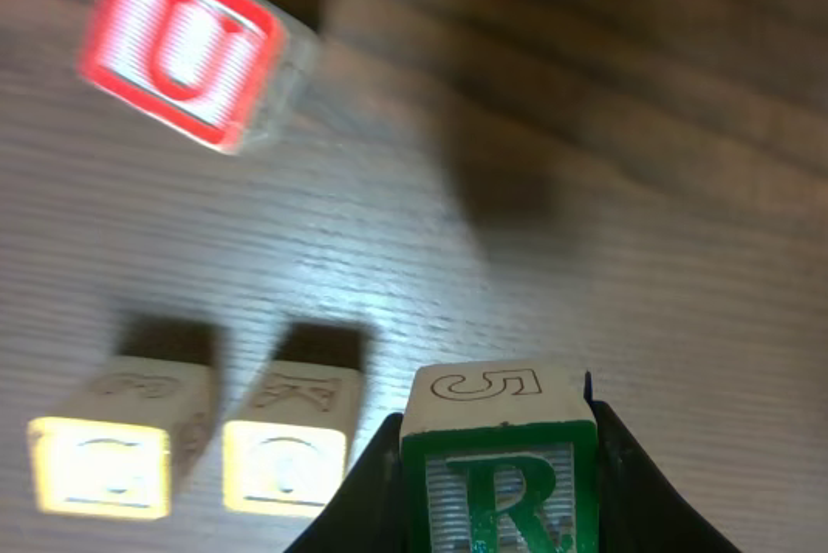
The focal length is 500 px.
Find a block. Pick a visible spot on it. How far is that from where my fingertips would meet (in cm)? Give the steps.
Where the fingertips would meet: pixel (484, 456), depth ≈ 9.5 cm
Block: pixel (499, 428), depth ≈ 7.4 cm
Ahead = object depth − fingertip depth = 7.4 − 9.5 = -2.1 cm
Right of the fingertips ≈ 0.2 cm
Down from the fingertips ≈ -1.2 cm
Straight-line distance = √(ahead² + right² + down²) = √((-2.1)² + 0.2² + (-1.2)²) = 2.4 cm
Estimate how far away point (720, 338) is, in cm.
16.3
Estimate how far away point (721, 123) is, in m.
0.139
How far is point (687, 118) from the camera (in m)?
0.138
